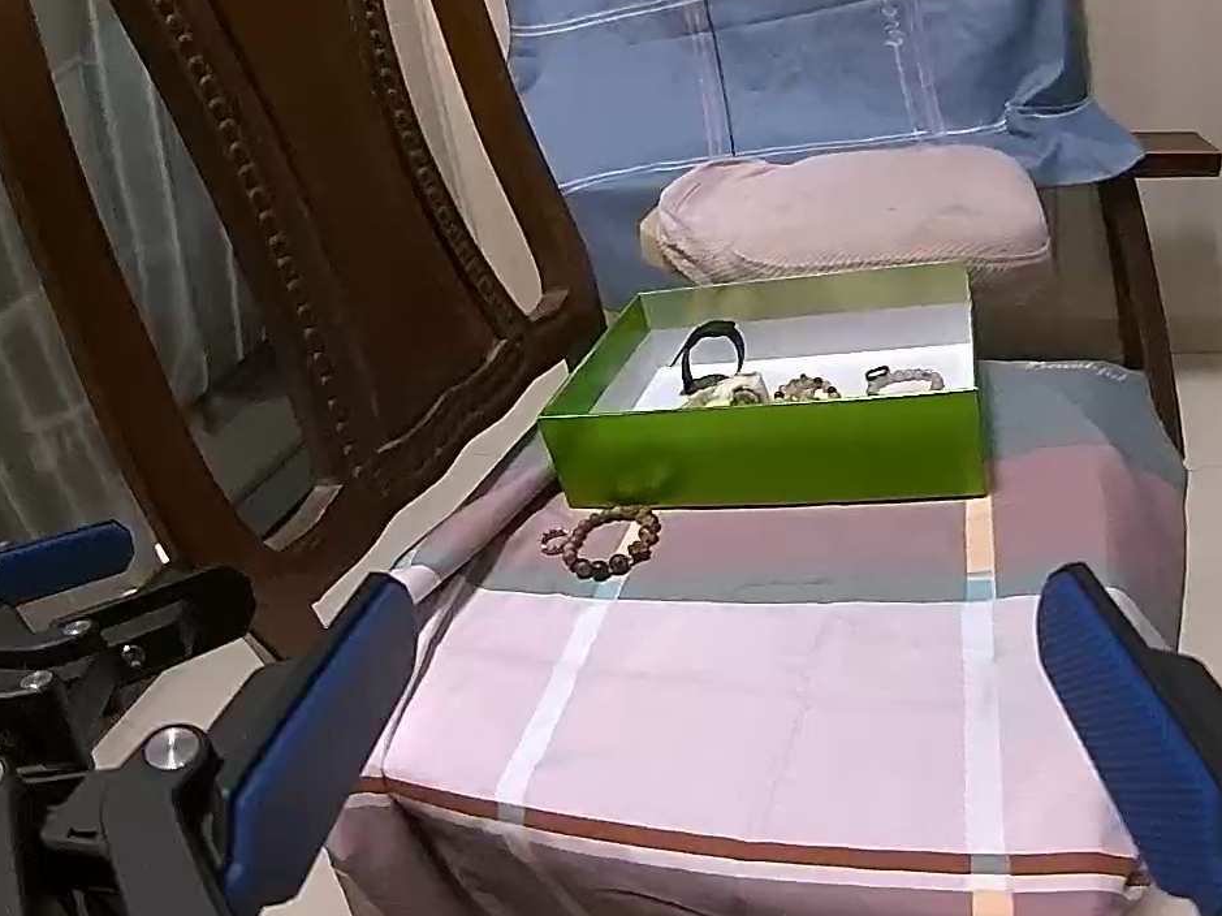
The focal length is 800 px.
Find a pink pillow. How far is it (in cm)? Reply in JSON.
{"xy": [850, 215], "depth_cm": 73.8}
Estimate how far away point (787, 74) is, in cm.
125.1
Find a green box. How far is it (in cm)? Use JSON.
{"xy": [772, 456], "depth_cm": 47.5}
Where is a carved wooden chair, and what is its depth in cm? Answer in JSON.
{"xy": [225, 98], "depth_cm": 36.3}
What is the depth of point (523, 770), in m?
0.332
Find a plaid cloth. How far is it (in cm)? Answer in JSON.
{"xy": [772, 683], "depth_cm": 36.1}
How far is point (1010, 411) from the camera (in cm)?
52.2
